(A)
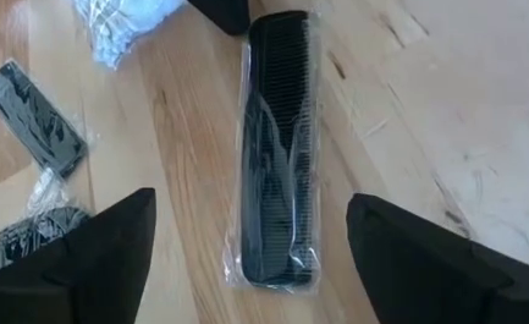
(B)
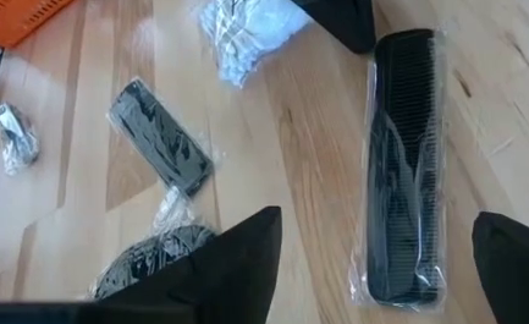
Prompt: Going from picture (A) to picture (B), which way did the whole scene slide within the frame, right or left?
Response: Right

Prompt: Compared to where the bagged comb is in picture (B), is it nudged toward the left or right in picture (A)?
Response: Left

